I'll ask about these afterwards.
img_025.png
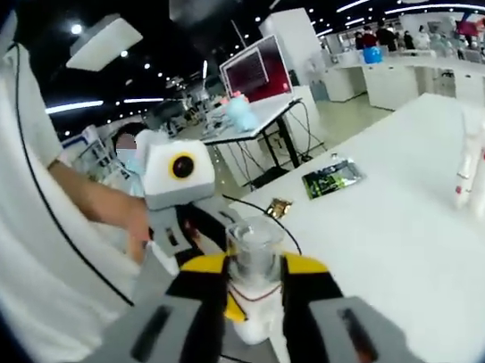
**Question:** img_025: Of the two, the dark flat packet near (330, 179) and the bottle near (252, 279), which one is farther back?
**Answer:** The dark flat packet.

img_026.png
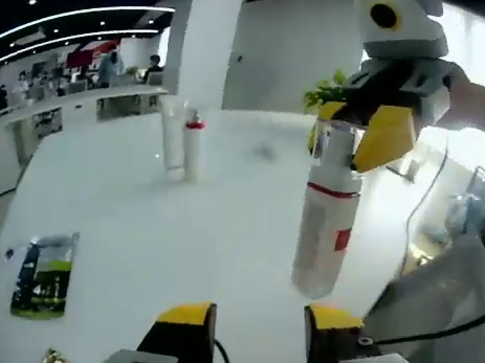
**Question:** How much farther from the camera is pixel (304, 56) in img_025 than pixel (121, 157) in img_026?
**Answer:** 3.10m.

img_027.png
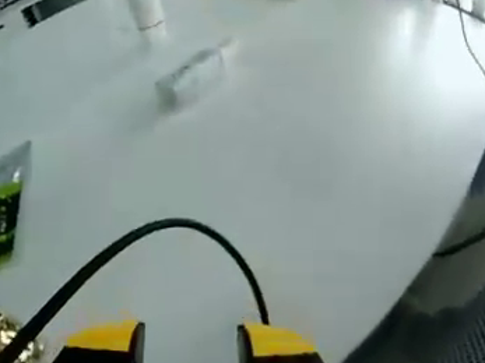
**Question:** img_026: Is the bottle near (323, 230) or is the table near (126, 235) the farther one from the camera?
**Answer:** The table.

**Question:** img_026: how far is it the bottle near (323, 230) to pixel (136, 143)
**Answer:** 0.68m.

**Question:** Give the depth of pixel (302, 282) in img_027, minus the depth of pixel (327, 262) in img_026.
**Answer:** 0.04m.

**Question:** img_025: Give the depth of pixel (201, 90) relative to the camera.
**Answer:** 4.75m.

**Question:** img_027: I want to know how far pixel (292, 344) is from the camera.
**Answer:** 0.09m.

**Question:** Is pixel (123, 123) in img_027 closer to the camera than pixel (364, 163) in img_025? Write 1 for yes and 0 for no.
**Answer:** 1

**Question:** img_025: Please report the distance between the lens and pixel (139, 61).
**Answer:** 3.08m.

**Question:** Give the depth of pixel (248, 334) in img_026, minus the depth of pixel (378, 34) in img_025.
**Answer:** -2.27m.

